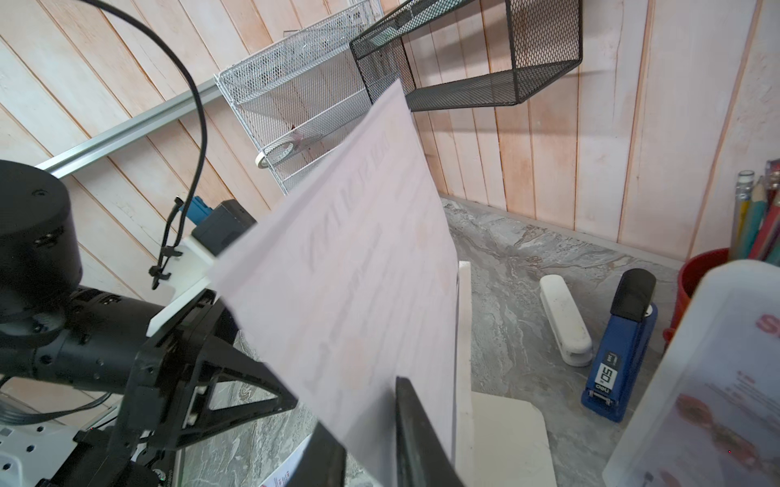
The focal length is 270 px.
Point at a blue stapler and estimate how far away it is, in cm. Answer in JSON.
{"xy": [635, 313], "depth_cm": 28.5}
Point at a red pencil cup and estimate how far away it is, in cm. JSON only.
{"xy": [686, 278], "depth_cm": 23.9}
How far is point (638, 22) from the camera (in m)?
0.300
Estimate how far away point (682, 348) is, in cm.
16.4
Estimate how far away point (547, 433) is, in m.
0.284
